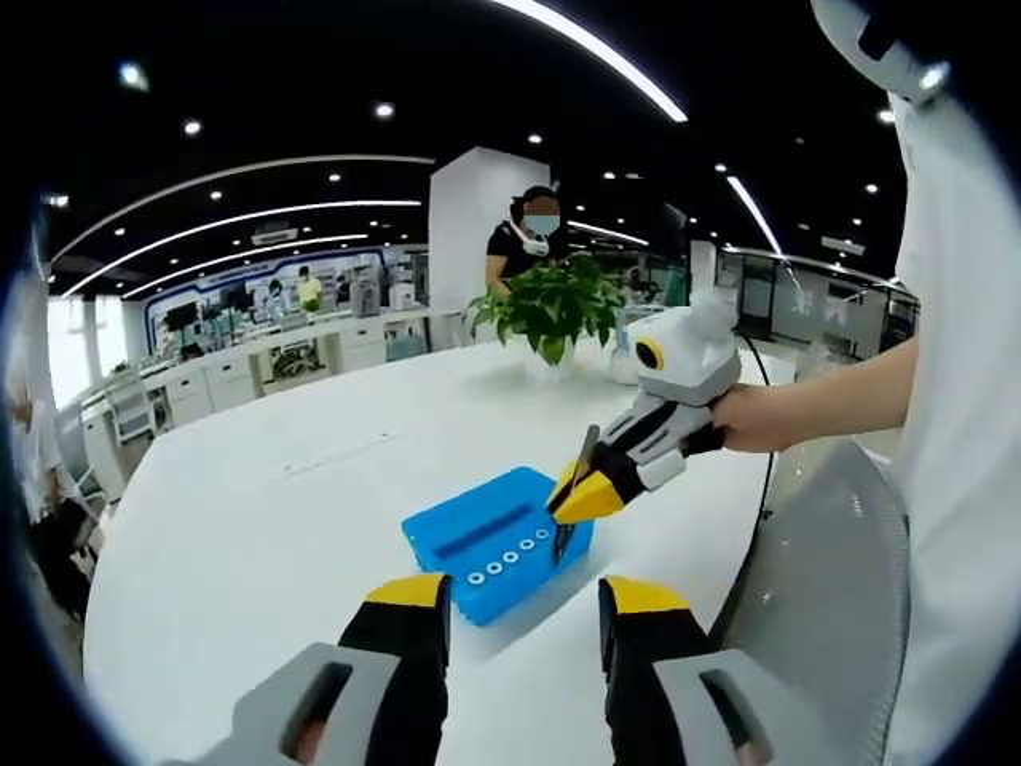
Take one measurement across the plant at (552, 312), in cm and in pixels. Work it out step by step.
Actual size ≈ 32.2 cm
Edges: (498, 335), (614, 287)
Size in pixels = √((614 − 498)² + (335 − 287)²) = 126 px
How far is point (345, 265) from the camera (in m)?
4.418
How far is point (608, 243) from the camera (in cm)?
490.9
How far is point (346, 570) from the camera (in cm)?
29.2
